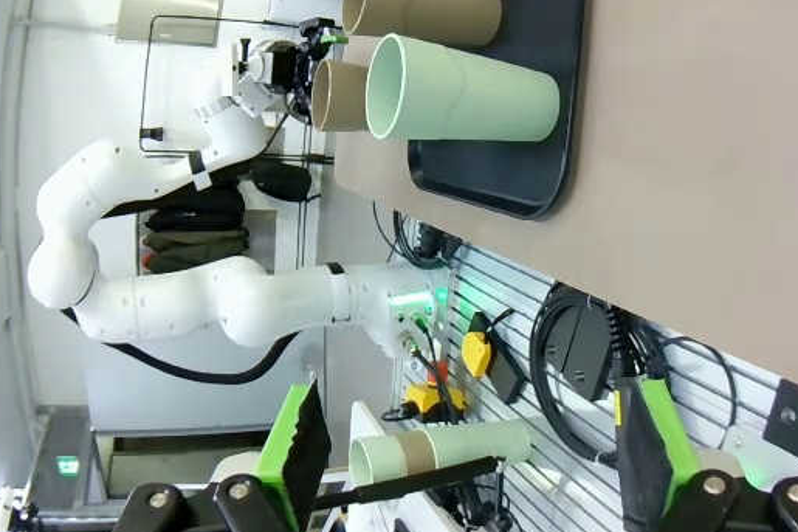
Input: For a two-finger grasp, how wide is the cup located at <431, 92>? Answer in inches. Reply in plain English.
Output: The span of the cup located at <431, 92> from edge to edge is 2.8 in.
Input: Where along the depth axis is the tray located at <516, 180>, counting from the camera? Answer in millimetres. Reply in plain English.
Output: The depth of the tray located at <516, 180> is 558 mm.
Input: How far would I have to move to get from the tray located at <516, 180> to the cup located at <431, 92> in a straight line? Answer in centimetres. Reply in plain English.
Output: The straight-line distance between the tray located at <516, 180> and the cup located at <431, 92> is 16.6 cm.
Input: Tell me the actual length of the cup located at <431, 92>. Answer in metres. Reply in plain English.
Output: From one end to the other, the cup located at <431, 92> is roughly 0.174 m.
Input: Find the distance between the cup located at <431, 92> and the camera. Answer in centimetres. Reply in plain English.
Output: The z-distance from the camera to the cup located at <431, 92> is 42.3 cm.
